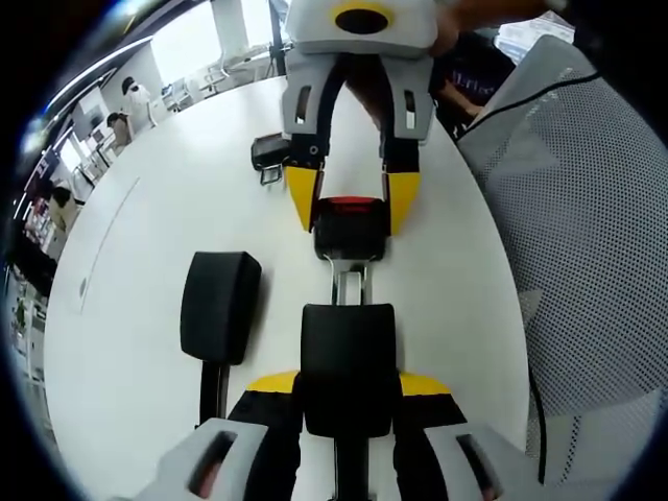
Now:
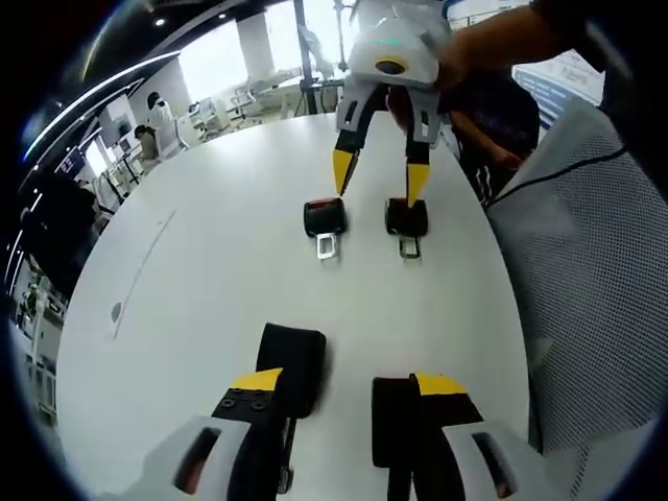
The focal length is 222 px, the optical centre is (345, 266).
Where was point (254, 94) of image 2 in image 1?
[227, 70]
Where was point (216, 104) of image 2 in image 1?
[189, 84]
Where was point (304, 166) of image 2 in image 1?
[262, 117]
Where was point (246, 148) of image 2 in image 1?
[210, 112]
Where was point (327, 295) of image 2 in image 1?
[268, 228]
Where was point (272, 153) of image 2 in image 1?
[233, 112]
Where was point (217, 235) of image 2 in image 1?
[171, 190]
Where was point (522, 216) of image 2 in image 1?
[497, 145]
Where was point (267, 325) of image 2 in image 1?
[196, 258]
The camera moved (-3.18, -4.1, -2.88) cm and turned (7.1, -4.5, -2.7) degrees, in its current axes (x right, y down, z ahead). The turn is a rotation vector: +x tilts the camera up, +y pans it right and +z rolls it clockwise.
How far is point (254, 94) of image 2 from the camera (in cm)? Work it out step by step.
Same point in image 1: (227, 70)
Lens distortion: too large to triangulate
Estimated depth ~ 267.4 cm
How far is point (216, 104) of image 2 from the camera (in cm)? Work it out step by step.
Same point in image 1: (189, 84)
Lens distortion: too large to triangulate
Estimated depth ~ 252.5 cm
